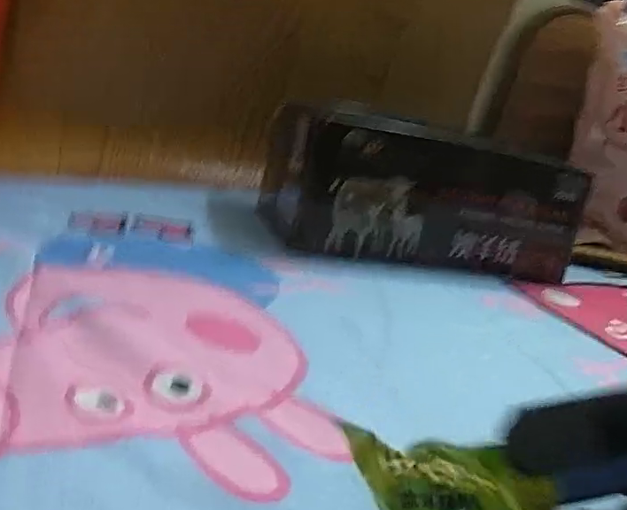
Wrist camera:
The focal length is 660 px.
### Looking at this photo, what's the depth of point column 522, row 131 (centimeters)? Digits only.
58.3

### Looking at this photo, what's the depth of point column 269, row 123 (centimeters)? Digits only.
53.6

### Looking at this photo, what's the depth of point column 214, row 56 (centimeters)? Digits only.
50.1

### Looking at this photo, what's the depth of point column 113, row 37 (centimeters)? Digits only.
47.3

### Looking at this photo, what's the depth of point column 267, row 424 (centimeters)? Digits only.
21.3

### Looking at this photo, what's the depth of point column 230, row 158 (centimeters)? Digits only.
53.3

